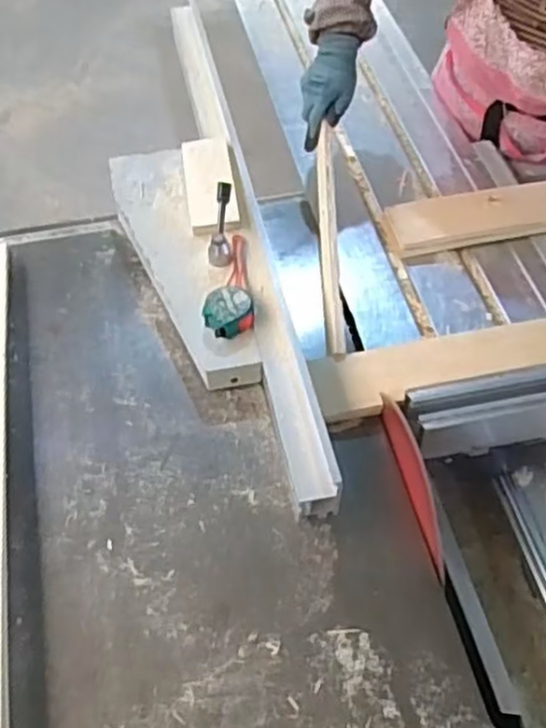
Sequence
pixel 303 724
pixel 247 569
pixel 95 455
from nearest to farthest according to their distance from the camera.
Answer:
pixel 303 724, pixel 247 569, pixel 95 455

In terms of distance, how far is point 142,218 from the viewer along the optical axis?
1060 millimetres

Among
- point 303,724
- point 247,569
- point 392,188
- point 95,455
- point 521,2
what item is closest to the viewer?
point 303,724

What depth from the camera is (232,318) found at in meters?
0.932

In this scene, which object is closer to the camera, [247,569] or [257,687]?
[257,687]

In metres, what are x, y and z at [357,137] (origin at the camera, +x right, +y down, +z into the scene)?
(0.145, -0.389, 1.277)

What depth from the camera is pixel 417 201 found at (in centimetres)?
116.3

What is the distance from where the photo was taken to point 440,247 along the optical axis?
1.116 meters

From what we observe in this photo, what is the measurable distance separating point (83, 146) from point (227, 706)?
192.9cm

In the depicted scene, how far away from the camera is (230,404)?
937 mm

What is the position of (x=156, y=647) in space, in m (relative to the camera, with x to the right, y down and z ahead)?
(-0.121, 0.294, 0.750)

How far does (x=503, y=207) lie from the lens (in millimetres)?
1142

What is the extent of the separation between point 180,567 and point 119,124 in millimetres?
1861

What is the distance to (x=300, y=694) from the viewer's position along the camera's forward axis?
2.363ft

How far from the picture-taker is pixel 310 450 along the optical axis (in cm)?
83.2

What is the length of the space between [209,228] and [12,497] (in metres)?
0.446

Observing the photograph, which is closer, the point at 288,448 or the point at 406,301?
the point at 288,448

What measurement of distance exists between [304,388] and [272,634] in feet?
0.920

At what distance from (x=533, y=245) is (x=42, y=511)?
80.2cm

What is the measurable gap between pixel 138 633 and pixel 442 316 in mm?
591

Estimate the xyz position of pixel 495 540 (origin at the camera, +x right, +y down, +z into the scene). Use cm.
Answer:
(30.4, 24.2, 99.1)

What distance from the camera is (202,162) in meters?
1.122

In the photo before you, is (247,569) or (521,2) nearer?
(247,569)
